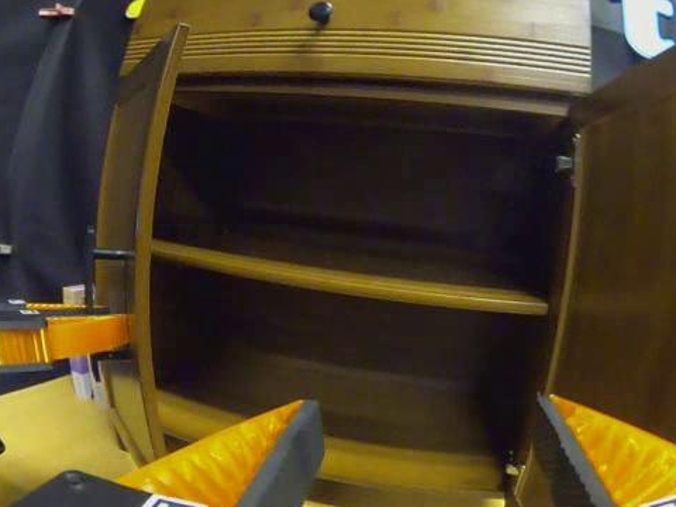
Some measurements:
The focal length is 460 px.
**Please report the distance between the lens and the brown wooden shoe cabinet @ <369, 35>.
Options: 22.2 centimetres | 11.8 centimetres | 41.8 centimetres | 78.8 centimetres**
41.8 centimetres

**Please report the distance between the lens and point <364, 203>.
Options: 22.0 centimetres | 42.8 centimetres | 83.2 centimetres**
83.2 centimetres

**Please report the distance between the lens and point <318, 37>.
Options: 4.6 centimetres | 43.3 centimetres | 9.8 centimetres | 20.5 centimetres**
43.3 centimetres

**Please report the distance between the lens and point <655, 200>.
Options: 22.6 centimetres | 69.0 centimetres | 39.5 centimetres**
22.6 centimetres

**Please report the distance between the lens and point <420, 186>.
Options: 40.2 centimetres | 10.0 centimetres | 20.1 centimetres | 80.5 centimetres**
80.5 centimetres

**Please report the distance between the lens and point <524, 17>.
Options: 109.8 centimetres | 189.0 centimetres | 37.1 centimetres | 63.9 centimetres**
37.1 centimetres

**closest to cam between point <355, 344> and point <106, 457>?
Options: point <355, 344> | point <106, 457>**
point <106, 457>

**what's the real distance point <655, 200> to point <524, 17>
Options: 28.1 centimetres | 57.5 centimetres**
28.1 centimetres

